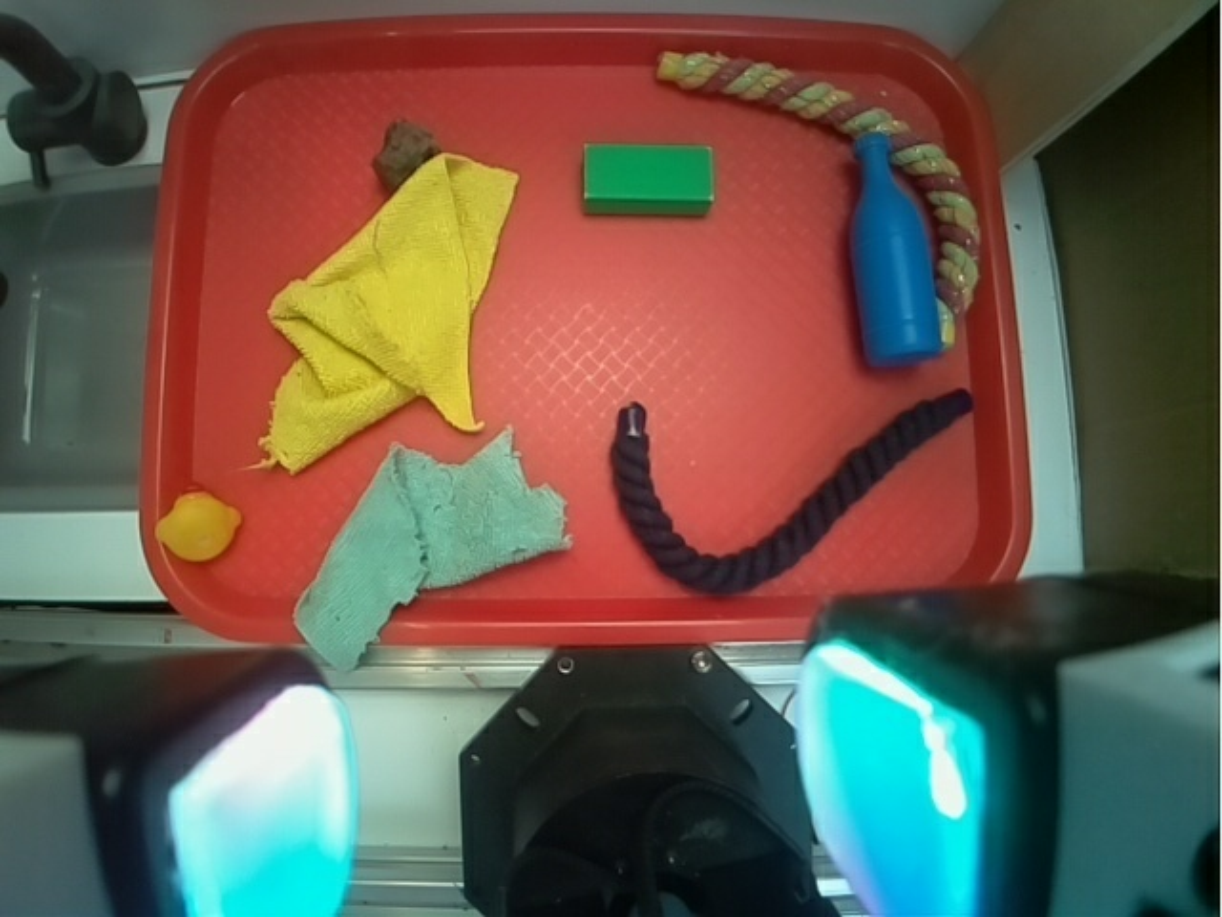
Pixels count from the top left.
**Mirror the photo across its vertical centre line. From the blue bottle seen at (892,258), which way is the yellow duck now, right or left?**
right

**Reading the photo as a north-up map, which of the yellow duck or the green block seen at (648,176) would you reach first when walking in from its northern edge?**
the green block

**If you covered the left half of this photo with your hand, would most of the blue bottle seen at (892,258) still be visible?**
yes

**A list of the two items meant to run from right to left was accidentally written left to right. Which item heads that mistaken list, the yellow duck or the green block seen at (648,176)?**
the yellow duck

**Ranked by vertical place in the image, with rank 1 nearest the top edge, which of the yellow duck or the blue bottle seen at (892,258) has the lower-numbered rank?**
the blue bottle

